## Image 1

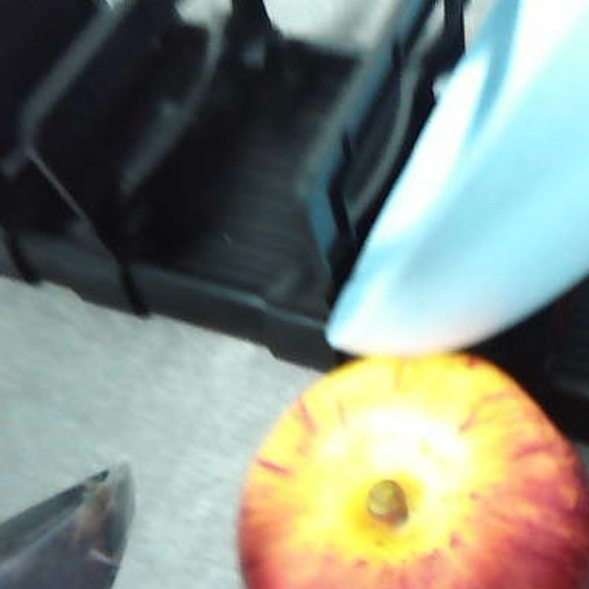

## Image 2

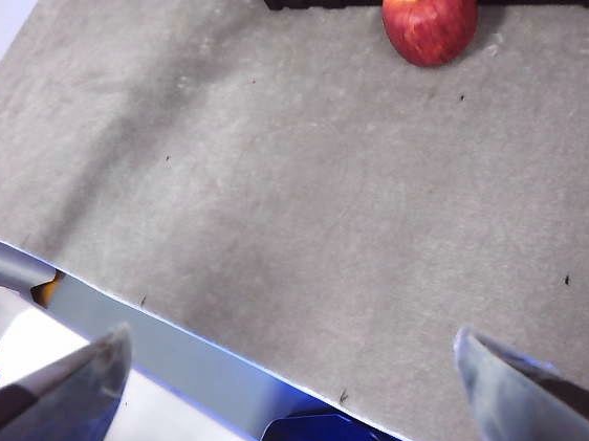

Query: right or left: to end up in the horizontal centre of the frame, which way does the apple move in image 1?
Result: left
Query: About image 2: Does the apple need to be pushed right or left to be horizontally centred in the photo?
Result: left
